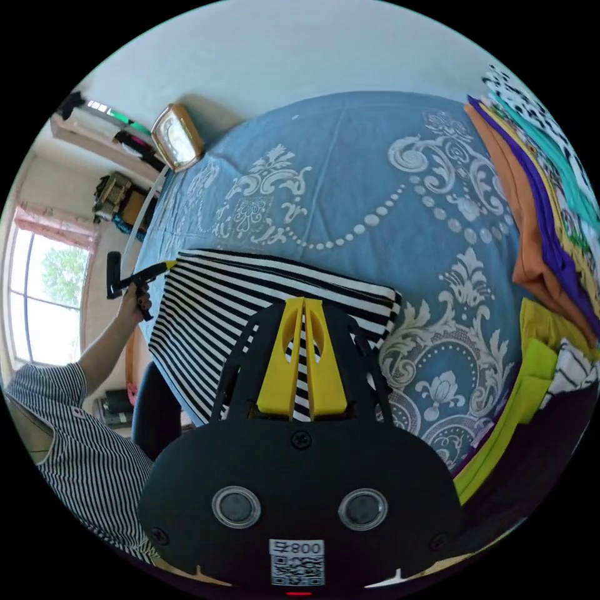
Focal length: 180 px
Q: Is the spot at pixel (409, 244) more than 0.5 m from where the picture was taken? Reply YES or NO.
A: NO.
Q: What distance separates the spot at pixel (380, 349) from the camera?
A: 0.233 m.
Q: Given the spot at pixel (270, 195) and the spot at pixel (420, 169), return the one farther from the camera.
A: The spot at pixel (270, 195).
